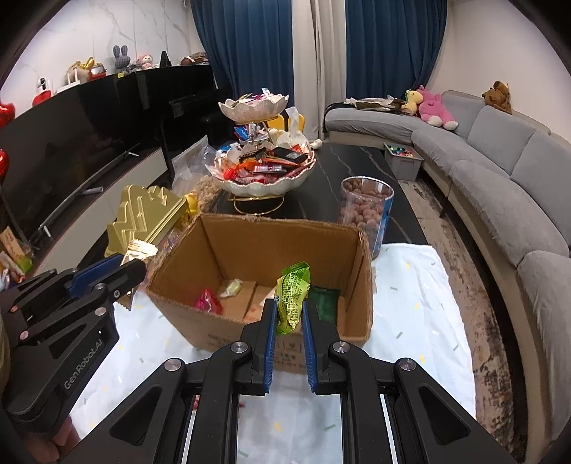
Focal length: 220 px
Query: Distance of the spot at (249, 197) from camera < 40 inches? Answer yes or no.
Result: yes
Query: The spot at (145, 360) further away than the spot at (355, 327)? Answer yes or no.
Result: yes
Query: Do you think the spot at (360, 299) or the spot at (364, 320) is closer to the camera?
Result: the spot at (364, 320)
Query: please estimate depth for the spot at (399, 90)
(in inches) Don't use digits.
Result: seventy-one inches
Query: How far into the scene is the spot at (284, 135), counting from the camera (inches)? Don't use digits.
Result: thirty-one inches
